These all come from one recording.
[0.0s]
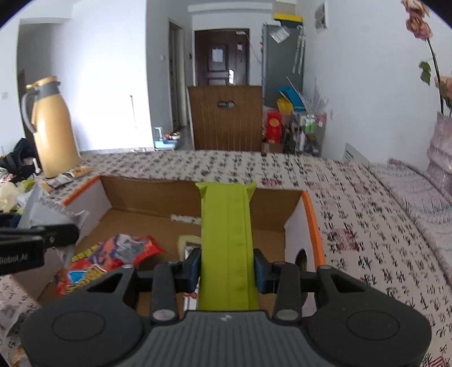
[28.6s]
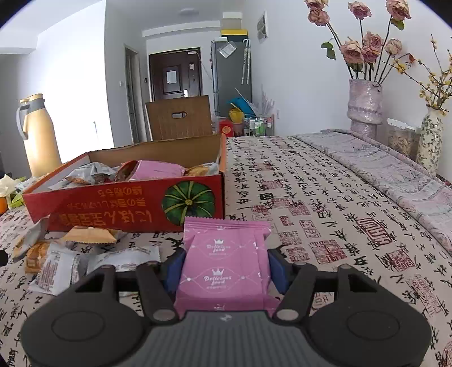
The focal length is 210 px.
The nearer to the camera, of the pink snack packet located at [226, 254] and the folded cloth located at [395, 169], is the pink snack packet.
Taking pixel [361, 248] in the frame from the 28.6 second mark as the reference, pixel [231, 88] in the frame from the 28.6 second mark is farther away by 252.9 cm.
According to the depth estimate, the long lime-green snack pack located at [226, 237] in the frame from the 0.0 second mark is 13.2 cm from the camera.
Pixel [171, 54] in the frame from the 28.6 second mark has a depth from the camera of 368.1 cm.
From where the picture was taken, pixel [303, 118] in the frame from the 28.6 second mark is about 130.0 cm away.
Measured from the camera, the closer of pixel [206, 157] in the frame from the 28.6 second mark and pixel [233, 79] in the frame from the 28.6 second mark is pixel [206, 157] in the frame from the 28.6 second mark.
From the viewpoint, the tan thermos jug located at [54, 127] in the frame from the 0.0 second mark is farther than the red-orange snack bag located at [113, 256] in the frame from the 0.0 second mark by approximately 21.1 cm.
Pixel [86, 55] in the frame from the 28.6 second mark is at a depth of 178.9 cm.
